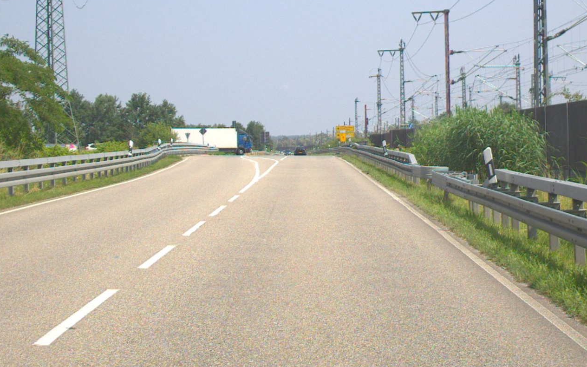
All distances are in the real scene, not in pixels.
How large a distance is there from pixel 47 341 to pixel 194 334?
45.1 inches

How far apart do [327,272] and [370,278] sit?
2.61ft

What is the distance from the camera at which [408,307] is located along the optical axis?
14.0 metres

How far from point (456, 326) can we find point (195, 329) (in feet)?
6.77

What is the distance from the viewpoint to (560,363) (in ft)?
34.7

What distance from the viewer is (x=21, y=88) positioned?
4645 cm

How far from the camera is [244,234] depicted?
2395 centimetres

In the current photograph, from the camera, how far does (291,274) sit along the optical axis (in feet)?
56.0

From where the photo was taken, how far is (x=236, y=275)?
16988 mm

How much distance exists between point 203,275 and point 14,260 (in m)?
3.10

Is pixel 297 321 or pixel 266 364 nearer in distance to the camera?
pixel 266 364

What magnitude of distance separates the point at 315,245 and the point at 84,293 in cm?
712

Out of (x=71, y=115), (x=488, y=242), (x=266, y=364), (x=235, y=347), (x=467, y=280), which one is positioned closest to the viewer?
(x=266, y=364)

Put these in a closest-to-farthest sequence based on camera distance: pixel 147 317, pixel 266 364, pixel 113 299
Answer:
pixel 266 364 < pixel 147 317 < pixel 113 299

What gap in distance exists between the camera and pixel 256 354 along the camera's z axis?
11.1 metres

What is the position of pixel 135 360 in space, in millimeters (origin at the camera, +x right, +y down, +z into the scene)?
(-1057, 1174, 10675)

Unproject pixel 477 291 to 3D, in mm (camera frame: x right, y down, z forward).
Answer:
(1796, 1041, 15491)

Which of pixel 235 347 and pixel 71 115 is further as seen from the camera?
pixel 71 115

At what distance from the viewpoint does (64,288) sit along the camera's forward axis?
51.1 feet

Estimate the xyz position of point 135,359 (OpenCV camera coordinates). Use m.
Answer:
(-1.08, 1.19, 10.88)

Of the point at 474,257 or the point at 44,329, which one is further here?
the point at 474,257

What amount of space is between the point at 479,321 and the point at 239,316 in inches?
78.6

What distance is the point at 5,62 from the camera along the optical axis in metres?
45.7
